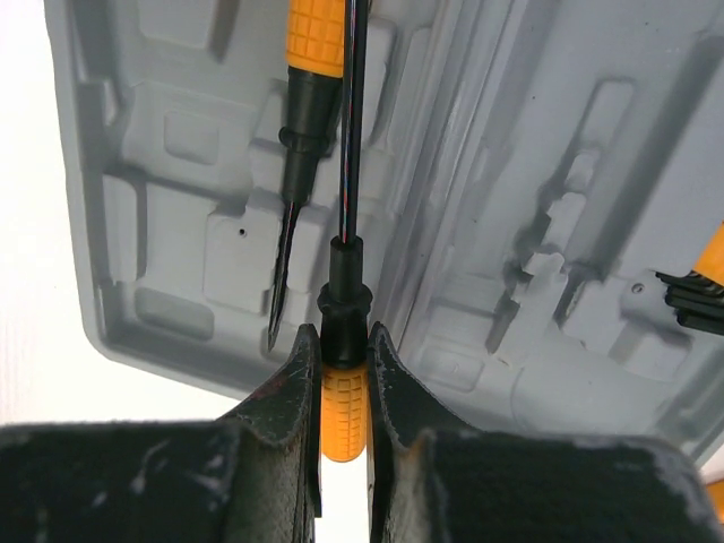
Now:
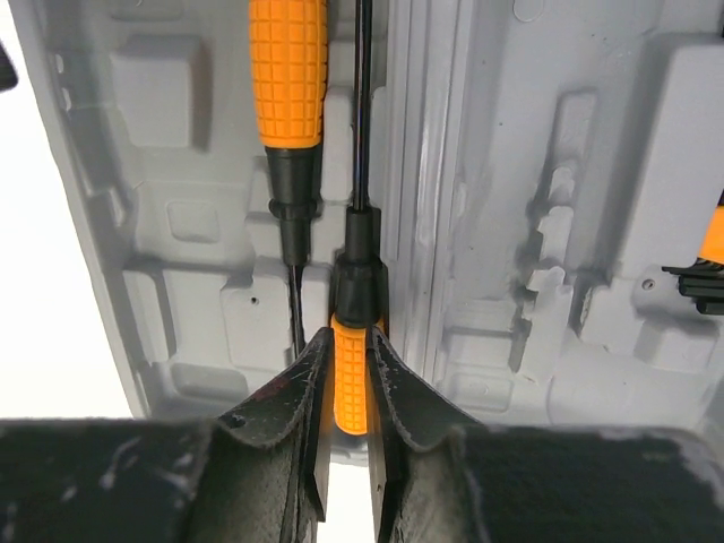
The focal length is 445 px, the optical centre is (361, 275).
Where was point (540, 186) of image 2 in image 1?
[558, 168]
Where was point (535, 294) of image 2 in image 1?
[530, 278]
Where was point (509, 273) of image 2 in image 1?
[506, 253]
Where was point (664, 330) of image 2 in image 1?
[644, 335]
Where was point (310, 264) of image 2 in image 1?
[309, 204]
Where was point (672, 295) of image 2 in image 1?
[657, 303]
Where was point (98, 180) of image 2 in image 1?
[94, 67]
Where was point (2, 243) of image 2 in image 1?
out of view
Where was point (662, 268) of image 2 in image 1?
[656, 274]
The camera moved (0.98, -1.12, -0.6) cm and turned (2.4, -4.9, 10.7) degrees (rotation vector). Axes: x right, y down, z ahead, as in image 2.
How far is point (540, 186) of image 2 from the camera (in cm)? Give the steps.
Same point in image 1: (558, 168)
Lens distortion: small
With the camera's turn undone = (558, 168) rotated by (-2.4, 4.9, -10.7) degrees = (580, 144)
Parallax in y = 144 − 186 = -42 px
Pixels from centre = 144 − 275 = -131 px
Depth = (focal length × move down − pixels from centre × move ahead) / parallax = (445 × (-1.12) − (-131) × (-0.6)) / (-42) = (-498.4 − 78.6) / (-42) = -577 / (-42) = 13.7 cm
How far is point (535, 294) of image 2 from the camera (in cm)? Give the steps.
Same point in image 1: (530, 278)
Lens distortion: small
With the camera's turn undone = (530, 278) rotated by (-2.4, 4.9, -10.7) degrees = (574, 261)
Parallax in x = 574 − 535 = 39 px
Pixels from centre = 574 − 361 = 213 px
Depth = (focal length × move right − pixels from centre × move ahead) / parallax = (445 × 0.98 − 213 × (-0.6)) / 39 = (436.1 − (-127.8)) / 39 = 563.9 / 39 = 14.5 cm
